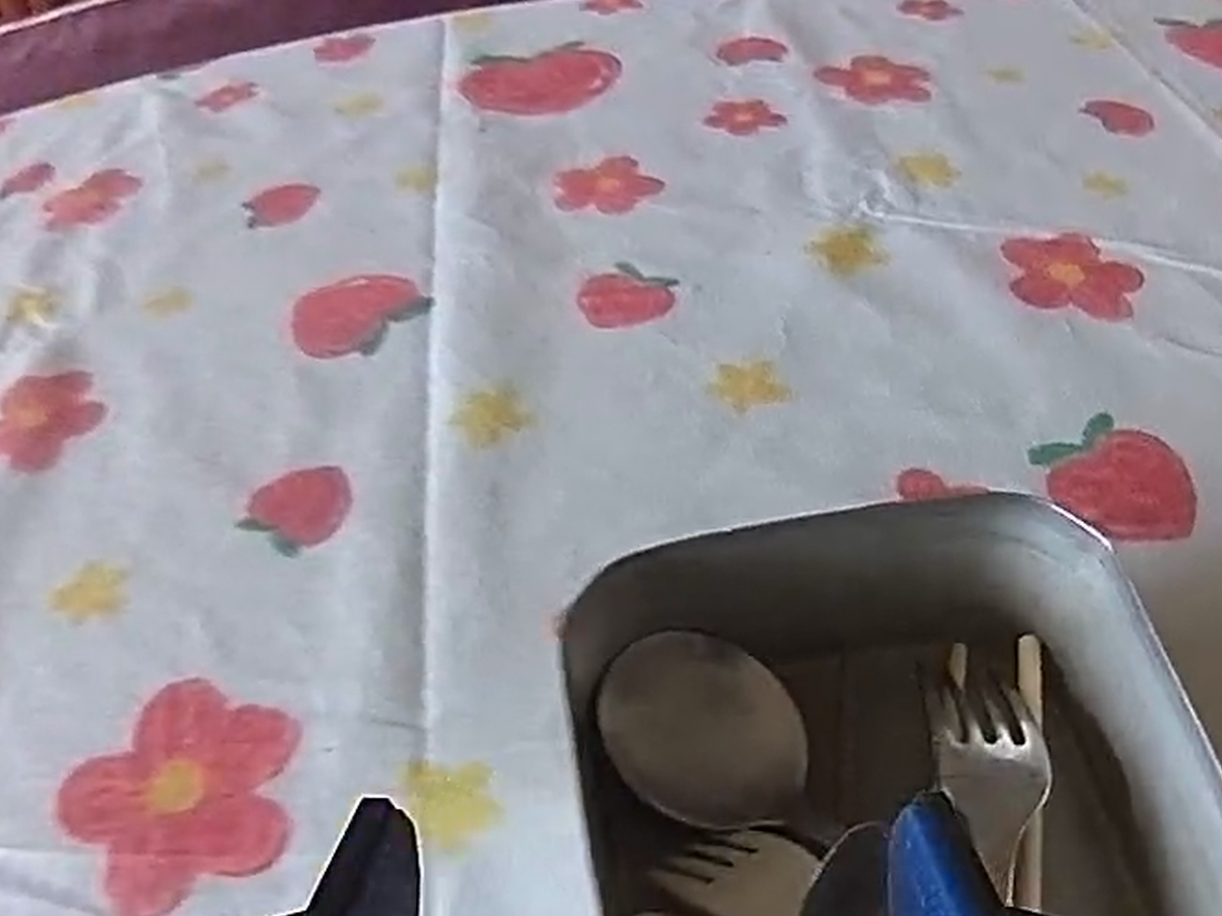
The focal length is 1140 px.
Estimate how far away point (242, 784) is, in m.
0.271
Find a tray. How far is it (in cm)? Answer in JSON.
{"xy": [1197, 743], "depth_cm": 20.3}
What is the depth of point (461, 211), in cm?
44.2
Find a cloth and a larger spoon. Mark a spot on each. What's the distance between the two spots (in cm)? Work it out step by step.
Cloth: at (292, 242), depth ≈ 44.0 cm
Larger spoon: at (701, 727), depth ≈ 24.7 cm
Offset in the image plane ≈ 22.9 cm
Depth offset = 44.0 - 24.7 = 19.3 cm
Total distance = sqrt(offset in the image plane^2 + depth offset^2) = sqrt(22.9^2 + 19.3^2) = 29.9 cm
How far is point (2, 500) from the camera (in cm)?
34.9
